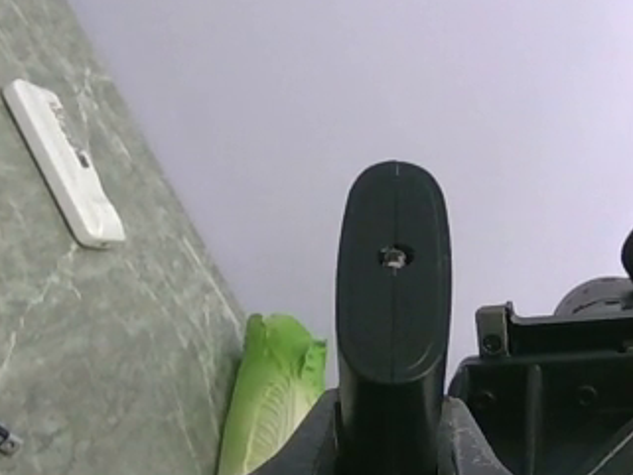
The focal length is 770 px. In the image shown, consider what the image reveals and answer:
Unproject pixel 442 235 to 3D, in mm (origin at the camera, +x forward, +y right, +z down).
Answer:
(98, 16, 0)

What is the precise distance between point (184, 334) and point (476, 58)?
391 mm

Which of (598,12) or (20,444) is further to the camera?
(598,12)

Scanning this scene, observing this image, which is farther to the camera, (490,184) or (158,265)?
(490,184)

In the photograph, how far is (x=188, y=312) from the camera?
0.684 m

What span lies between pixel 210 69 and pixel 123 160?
15.7cm

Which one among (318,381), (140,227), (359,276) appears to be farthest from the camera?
(140,227)

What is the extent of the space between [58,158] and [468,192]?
0.387m

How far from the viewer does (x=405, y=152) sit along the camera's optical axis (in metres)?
0.796

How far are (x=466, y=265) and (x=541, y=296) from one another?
84 mm

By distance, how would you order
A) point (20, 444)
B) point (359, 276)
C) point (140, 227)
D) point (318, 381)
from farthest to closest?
point (140, 227), point (318, 381), point (20, 444), point (359, 276)

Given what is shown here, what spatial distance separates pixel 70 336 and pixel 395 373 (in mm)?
463

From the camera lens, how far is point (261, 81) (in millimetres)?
826

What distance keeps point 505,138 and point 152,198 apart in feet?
1.135

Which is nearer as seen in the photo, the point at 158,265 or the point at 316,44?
the point at 158,265

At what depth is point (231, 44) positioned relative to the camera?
2.726 ft

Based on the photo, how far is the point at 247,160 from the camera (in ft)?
2.733

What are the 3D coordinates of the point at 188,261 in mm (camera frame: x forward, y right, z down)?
(743, -116, 24)

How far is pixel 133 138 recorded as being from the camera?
788 mm

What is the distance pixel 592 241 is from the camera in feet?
2.482

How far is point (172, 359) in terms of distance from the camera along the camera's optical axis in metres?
0.613

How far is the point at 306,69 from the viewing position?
815 mm

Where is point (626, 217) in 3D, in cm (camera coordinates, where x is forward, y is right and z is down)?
(74.8, 31.1, -2.1)
